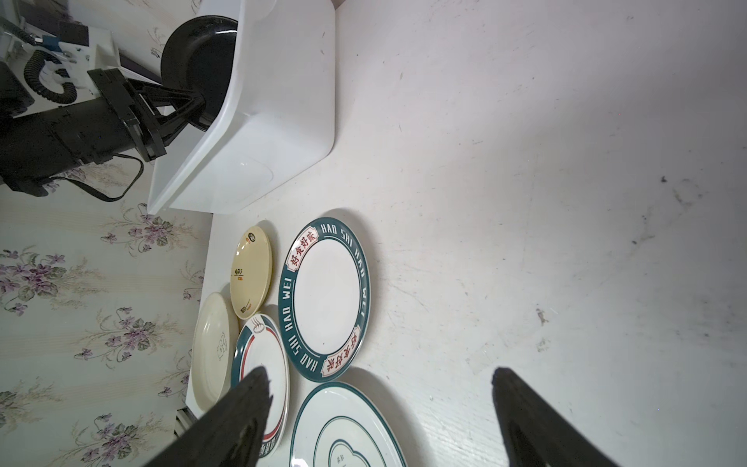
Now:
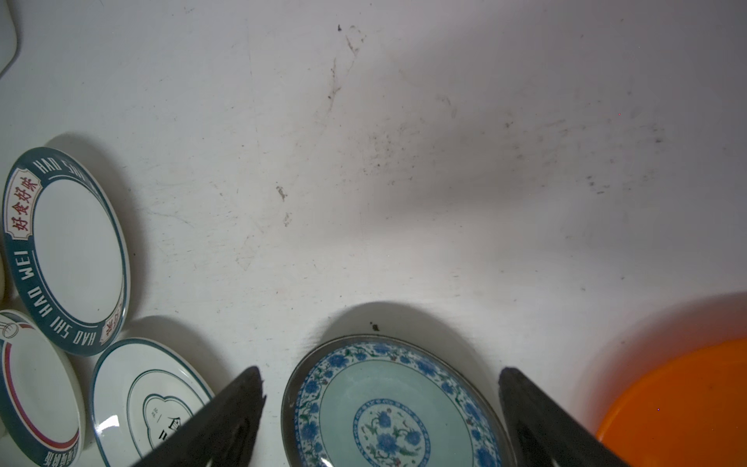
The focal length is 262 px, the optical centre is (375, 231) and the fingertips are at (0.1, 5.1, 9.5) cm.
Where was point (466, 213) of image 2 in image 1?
out of view
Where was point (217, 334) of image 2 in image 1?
[423, 420]
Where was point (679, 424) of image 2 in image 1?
out of view
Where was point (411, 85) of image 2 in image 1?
out of view
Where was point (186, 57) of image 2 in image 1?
[463, 175]
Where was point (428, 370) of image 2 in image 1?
out of view
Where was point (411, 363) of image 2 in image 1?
out of view
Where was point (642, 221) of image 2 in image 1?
out of view
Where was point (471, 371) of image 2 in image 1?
out of view
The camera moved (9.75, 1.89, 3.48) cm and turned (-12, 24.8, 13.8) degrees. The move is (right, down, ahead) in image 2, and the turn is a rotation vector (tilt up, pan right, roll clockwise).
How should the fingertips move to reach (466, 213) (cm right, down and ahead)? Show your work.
In image 1: out of view, so can't triangulate
Estimated depth ~ 14.9 cm
Right of the camera = (x - centre x) * depth / focal length = (466 - 375) * 14.9 / 262 = 5.2 cm
Down from the camera = (y - centre y) * depth / focal length = (213 - 231) * 14.9 / 262 = -1.0 cm
Offset = (right, down, depth) - fingertips = (5.2, -1.0, 14.9) - (0.1, 5.1, 9.5) = (5.1, -6.1, 5.4) cm
Between the fingers? no
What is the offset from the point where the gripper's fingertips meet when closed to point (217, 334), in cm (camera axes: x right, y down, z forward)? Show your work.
In image 1: (423, 420)
Lens distortion: small
Corrected for the turn = (423, 420) rotated by (12, -24.8, -13.8) degrees = (342, 343)
Disparity in x = 342 - 217 = 125 px
Pixels from centre = 342 - 375 = -33 px
Depth = (focal length * move right - pixels from centre * move ahead) / disparity = (262 * 9.75 - (-33) * 3.48) / 125 = (2554.5 - (-114.84)) / 125 = 2669.34 / 125 = 21.4 cm
Right of the camera ~ -13.0 cm
Down from the camera ~ 7.8 cm
Offset = (right, down, depth) - fingertips = (-13.0, 7.8, 21.4) - (0.1, 5.1, 9.5) = (-13.1, 2.7, 11.9) cm
Between the fingers? no
